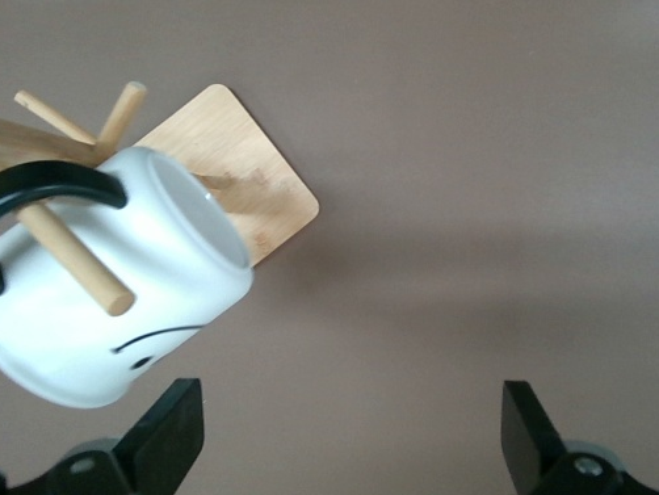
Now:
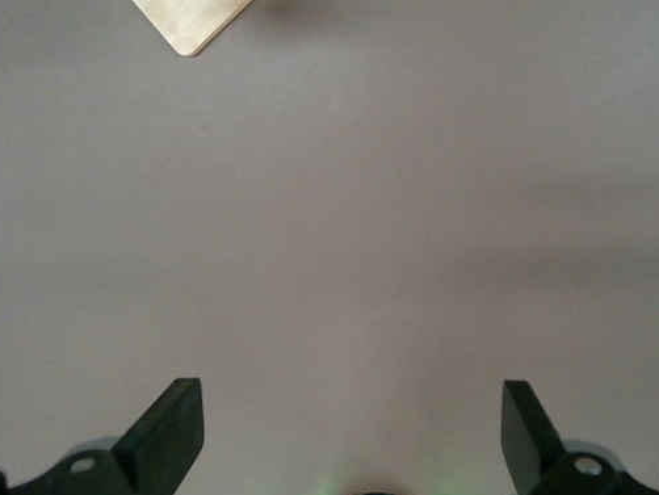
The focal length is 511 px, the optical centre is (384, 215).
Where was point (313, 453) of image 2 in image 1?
out of view
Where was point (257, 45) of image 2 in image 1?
[282, 297]
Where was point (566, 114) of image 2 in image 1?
[633, 382]
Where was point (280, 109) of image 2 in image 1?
[304, 372]
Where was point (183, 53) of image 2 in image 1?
hidden
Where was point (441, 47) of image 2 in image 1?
[496, 306]
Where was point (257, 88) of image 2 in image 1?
[278, 347]
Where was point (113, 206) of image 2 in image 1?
hidden
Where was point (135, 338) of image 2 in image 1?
out of view
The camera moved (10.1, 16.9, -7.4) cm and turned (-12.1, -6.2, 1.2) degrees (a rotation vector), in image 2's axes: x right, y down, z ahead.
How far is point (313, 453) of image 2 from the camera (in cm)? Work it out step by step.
Match in image 1: out of view, so can't triangulate
Estimated depth ≈ 67.7 cm
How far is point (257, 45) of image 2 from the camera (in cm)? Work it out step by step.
Match in image 1: (282, 297)
Lens distortion: small
Corrected for the turn = (282, 297) rotated by (12.1, 6.2, -1.2) degrees = (340, 189)
Disparity in y = 189 − 45 = 144 px
Pixels from centre = 189 − 215 = -26 px
Depth = (focal length × move down − pixels from centre × move ahead) ÷ disparity = (511 × 16.9 − (-26) × (-7.4)) ÷ 144 = (8635.9 − 192.4) ÷ 144 = 8443.5 ÷ 144 = 58.6 cm
